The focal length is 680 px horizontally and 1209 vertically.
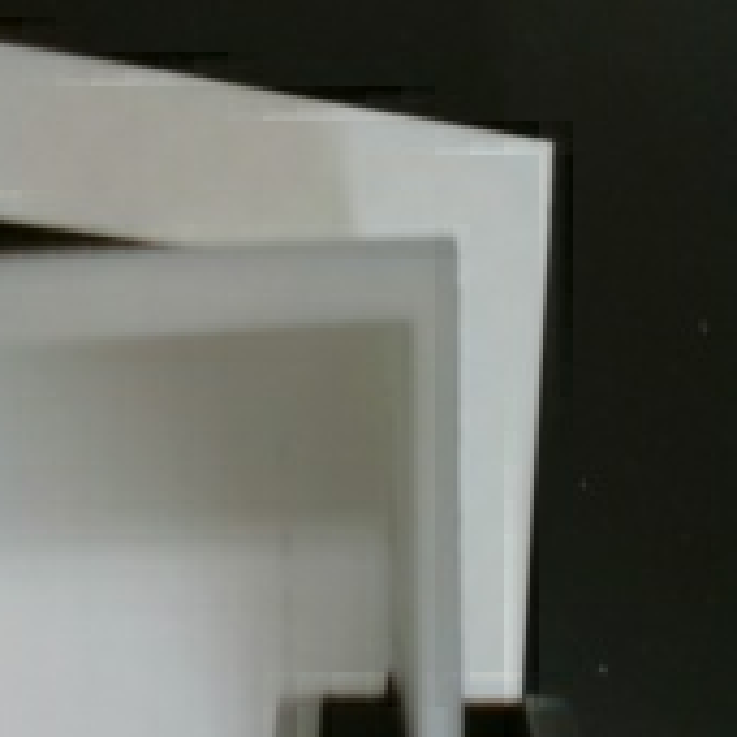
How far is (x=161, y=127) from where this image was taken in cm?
14.8

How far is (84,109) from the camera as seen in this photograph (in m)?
0.146

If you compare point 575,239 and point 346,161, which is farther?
point 575,239

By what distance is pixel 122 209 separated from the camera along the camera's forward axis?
0.147 metres

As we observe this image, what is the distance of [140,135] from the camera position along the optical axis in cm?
14.8

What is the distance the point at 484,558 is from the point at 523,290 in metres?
0.036

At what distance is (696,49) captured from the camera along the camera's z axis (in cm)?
18.8

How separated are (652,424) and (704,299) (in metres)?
0.024

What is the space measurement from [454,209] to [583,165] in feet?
0.169

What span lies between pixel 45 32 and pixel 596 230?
147 millimetres

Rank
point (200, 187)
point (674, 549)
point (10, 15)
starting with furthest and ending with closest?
point (674, 549) > point (10, 15) > point (200, 187)

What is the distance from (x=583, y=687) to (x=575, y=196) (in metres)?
0.077

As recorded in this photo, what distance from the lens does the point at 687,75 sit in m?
0.188

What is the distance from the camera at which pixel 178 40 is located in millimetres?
176

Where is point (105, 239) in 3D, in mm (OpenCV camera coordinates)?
(-55, -15, 144)

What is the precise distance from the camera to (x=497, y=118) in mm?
184

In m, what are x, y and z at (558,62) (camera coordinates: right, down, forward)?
(0.051, -0.046, 0.185)

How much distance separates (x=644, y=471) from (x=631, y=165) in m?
0.048

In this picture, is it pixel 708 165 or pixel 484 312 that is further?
pixel 708 165

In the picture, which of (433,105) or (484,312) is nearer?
(484,312)

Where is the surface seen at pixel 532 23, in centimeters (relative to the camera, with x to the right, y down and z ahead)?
(4.4, -5.2, 18.4)

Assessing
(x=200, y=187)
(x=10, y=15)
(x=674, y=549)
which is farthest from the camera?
(x=674, y=549)

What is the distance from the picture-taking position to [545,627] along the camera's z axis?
7.45 inches
